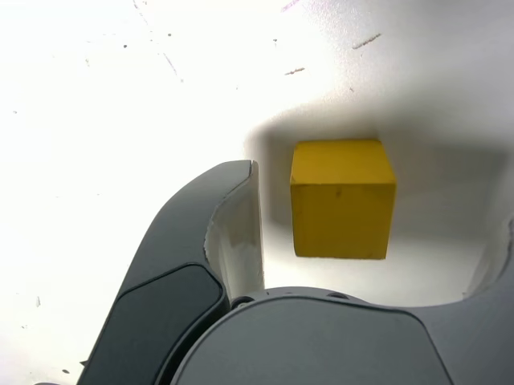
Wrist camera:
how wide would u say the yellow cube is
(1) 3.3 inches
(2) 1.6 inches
2
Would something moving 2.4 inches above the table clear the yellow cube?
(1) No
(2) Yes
2
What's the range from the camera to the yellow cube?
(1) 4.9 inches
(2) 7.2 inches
1
